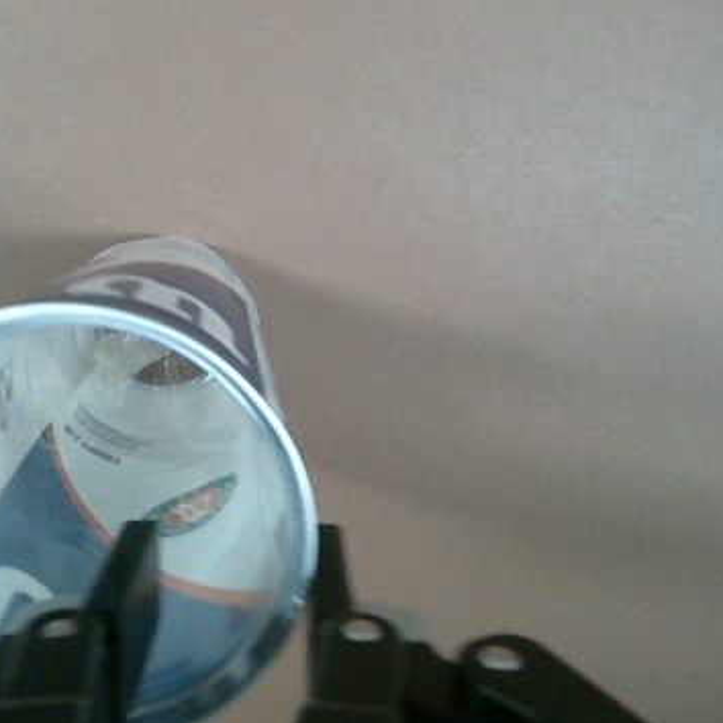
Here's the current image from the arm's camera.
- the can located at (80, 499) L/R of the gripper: left
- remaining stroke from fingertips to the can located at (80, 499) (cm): 4.5
